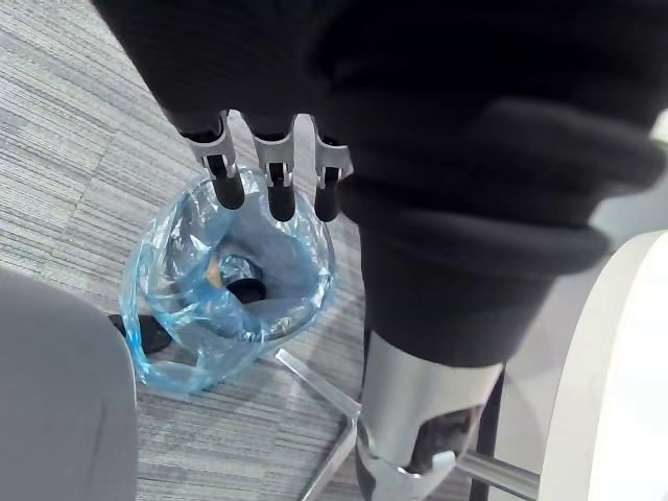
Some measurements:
Tell me the distance from the viewpoint to point (x=63, y=370).

~5.4 inches.

Tell me the distance from the viewpoint to point (x=89, y=167).

~20.4 inches.

Tell me the distance from the viewpoint to point (x=573, y=264).

~2.3 inches.

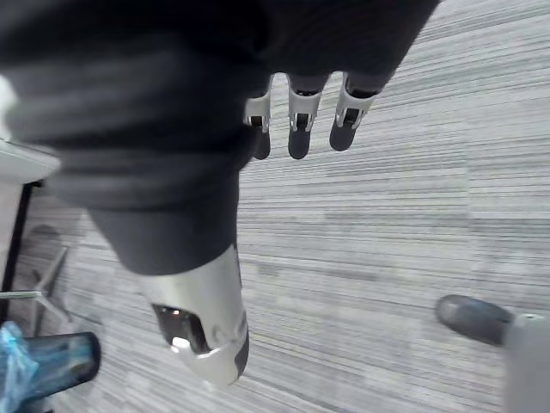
Tell me the distance from the viewpoint to point (x=36, y=106).

~1.5 inches.

Tell me the distance from the viewpoint to point (x=298, y=266).

~24.7 inches.

Tell me the distance from the viewpoint to point (x=300, y=15).

~1.7 inches.

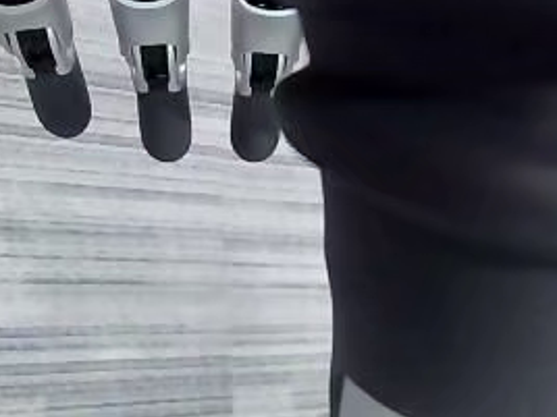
Tell me the distance from the viewpoint to point (x=520, y=266).

~2.5 inches.

Tell me the distance from the viewpoint to point (x=289, y=69).

~6.3 inches.

Tell me the distance from the viewpoint to point (x=121, y=140).

~24.2 inches.

